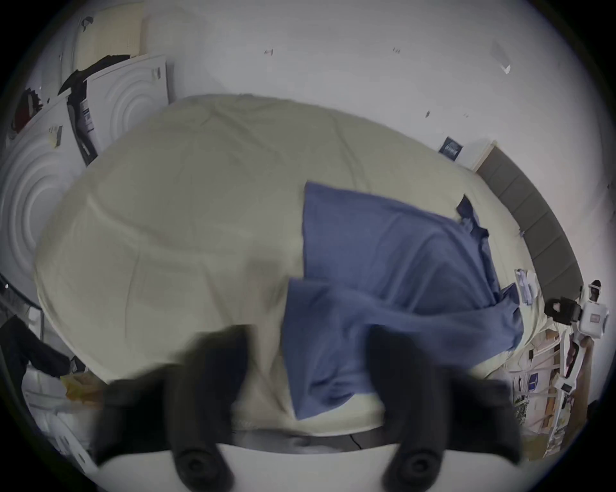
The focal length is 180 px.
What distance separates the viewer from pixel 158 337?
0.499 ft

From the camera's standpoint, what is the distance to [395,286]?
249mm

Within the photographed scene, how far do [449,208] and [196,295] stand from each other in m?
0.651

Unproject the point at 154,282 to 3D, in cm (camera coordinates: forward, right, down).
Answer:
(18.5, -20.6, 4.8)

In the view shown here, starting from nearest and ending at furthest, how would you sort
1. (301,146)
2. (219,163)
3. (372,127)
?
1. (219,163)
2. (301,146)
3. (372,127)

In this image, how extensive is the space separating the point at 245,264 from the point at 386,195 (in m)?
0.336

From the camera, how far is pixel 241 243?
0.805 feet

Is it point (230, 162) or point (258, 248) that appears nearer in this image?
point (258, 248)

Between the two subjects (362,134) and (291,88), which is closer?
(362,134)

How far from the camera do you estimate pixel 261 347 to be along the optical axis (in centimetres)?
18.0

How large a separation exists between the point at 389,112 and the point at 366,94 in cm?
17.8

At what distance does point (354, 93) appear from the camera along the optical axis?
29.49 inches

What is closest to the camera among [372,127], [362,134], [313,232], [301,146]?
[313,232]

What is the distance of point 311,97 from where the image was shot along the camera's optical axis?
2.598 ft

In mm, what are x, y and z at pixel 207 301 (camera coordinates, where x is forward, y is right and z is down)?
(193, -122, 67)

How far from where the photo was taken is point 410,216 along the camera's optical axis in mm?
350

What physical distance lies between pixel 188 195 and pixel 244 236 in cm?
14.7

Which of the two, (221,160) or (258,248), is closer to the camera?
(258,248)

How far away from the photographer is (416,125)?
843 mm

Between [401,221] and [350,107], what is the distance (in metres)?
0.890

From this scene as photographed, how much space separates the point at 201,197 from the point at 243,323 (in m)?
0.224

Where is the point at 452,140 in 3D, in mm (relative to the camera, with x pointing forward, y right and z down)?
(852, 998, -733)

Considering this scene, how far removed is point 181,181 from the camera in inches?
11.25
